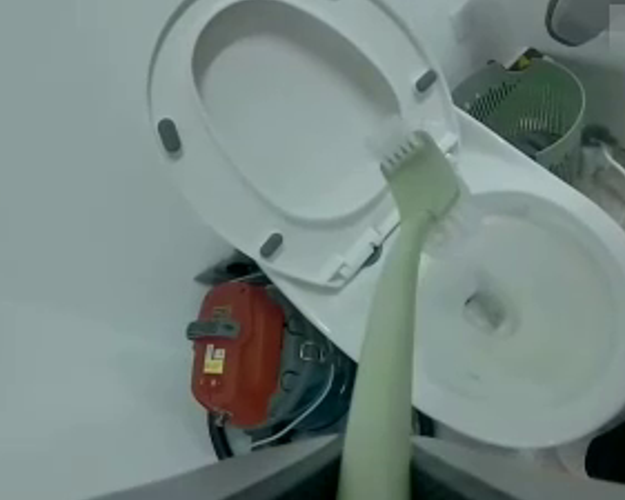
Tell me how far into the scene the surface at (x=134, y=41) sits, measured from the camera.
Its depth is about 558 mm.
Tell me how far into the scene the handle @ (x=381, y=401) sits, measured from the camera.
Its depth is about 98 mm.
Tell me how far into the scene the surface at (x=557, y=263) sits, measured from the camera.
Its depth is about 449 mm.
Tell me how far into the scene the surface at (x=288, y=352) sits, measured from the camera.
Its depth is about 646 mm.
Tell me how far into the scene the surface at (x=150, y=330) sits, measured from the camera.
Its depth is about 871 mm.
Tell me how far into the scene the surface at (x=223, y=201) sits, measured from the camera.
Its depth is about 427 mm.
